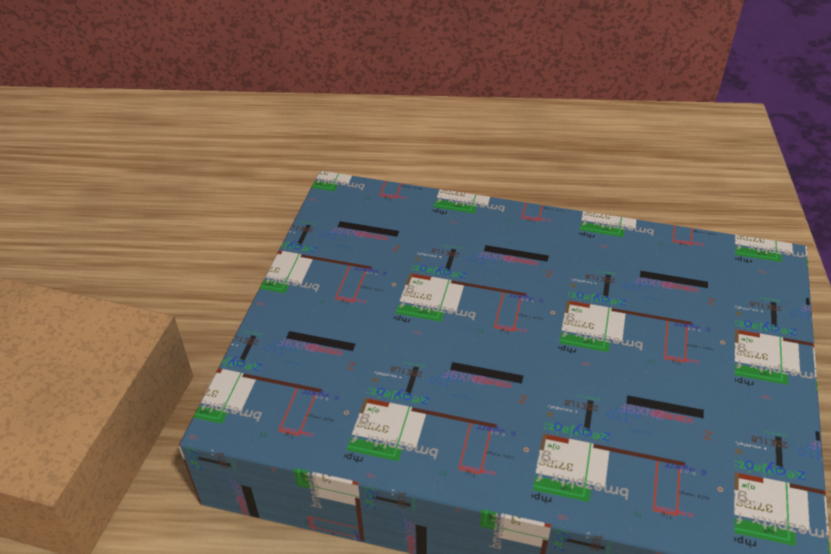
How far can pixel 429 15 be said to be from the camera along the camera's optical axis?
589 millimetres

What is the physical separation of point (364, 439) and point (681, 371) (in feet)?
0.376

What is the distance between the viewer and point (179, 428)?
0.346m

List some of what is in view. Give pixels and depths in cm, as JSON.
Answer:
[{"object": "box", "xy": [518, 383], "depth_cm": 30.9}]

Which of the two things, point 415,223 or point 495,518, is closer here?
point 495,518

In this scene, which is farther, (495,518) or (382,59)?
(382,59)

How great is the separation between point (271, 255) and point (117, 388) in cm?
11.9

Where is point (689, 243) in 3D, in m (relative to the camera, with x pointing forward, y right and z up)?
(0.357, 0.111, 0.014)

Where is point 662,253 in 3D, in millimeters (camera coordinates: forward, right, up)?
(353, 99, 10)

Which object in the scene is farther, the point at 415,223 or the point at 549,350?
the point at 415,223

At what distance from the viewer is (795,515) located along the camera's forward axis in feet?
0.894

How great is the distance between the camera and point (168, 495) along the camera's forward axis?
12.82 inches

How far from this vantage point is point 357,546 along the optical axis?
12.23 inches

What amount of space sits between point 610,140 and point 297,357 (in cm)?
23.5

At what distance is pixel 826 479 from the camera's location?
1.072ft

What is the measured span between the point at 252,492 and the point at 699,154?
0.293 m

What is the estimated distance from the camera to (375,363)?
31.6 centimetres

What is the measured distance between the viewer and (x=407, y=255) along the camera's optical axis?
0.354 metres
